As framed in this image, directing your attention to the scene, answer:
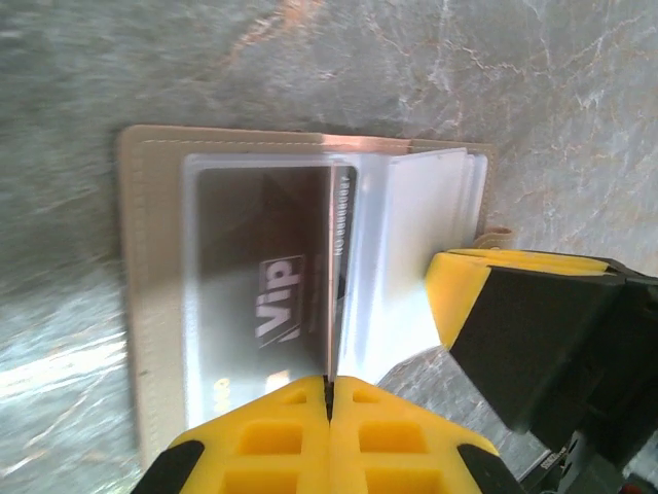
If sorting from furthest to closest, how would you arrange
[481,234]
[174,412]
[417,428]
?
[481,234] > [174,412] > [417,428]

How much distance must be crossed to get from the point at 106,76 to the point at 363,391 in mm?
90

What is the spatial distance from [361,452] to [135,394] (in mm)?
83

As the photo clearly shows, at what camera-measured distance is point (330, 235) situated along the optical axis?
13.5 centimetres

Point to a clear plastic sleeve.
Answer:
[401, 257]

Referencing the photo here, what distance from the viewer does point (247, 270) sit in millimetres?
120

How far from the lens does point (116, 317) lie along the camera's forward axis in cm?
11.0

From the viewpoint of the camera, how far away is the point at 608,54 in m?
0.23

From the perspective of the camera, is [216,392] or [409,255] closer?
[216,392]

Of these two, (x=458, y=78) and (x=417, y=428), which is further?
(x=458, y=78)

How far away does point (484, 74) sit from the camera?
0.17 metres

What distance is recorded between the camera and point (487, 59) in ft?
0.56

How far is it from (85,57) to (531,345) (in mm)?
146

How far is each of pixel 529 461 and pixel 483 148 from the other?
0.34 metres

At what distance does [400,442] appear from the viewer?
0.07 m

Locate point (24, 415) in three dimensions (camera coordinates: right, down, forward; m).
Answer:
(-0.077, 0.043, 0.103)

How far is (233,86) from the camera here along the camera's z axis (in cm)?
11.0

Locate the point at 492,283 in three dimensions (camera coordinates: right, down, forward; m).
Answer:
(0.057, 0.012, 0.136)
